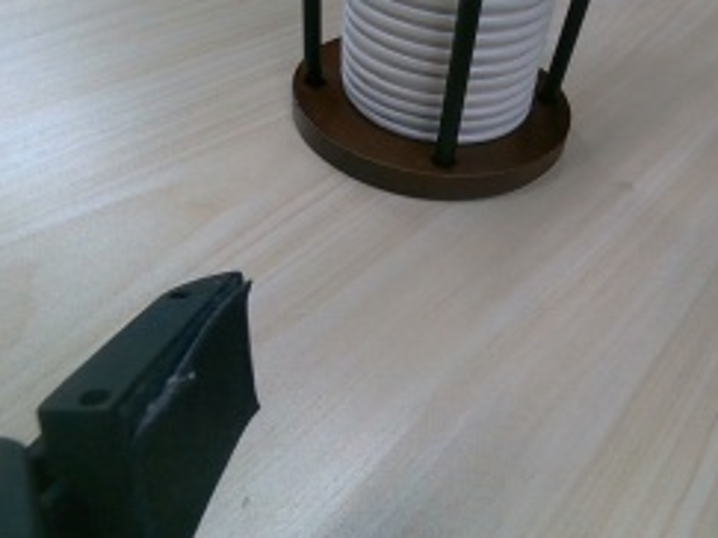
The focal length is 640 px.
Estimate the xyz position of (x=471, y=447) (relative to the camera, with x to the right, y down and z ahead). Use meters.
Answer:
(0.028, 0.044, 0.155)

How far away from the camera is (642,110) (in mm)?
276

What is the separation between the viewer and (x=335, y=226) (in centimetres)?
20.6

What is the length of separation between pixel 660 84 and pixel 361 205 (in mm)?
179

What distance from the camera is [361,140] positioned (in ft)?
0.727

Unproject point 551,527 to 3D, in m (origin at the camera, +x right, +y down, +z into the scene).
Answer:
(0.044, 0.059, 0.142)

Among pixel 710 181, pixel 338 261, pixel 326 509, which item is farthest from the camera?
pixel 710 181

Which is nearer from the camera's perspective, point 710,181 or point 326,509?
point 326,509

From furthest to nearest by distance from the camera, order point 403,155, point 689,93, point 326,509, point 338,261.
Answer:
point 689,93, point 403,155, point 338,261, point 326,509

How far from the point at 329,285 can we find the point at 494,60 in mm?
89

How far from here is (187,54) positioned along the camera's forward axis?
27.1 centimetres

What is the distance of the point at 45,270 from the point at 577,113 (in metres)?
0.208

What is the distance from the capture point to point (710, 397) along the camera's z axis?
169mm

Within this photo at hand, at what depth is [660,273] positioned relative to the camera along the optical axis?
7.96 inches

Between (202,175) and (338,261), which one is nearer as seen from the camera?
(338,261)

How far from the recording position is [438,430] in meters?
0.158

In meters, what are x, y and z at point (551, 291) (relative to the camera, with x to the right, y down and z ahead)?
(0.060, 0.007, 0.193)

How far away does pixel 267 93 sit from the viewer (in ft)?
0.842

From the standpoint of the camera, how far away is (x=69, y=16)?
28.4 centimetres

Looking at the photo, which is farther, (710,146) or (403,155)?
(710,146)

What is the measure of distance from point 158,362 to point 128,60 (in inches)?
8.79

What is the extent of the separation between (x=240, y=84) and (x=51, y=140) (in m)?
0.072

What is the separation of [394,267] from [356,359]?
36 millimetres
